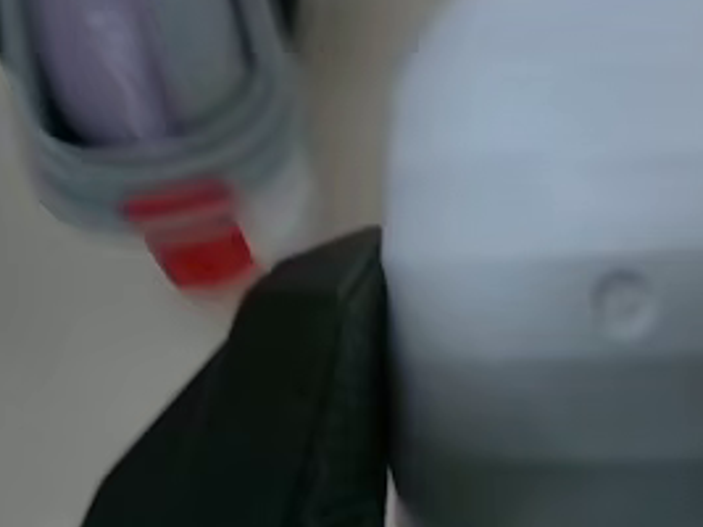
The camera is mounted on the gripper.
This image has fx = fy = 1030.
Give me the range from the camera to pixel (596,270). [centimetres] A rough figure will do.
8
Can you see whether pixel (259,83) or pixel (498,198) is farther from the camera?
pixel (259,83)
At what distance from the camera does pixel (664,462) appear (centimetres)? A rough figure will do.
8
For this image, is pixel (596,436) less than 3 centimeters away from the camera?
no
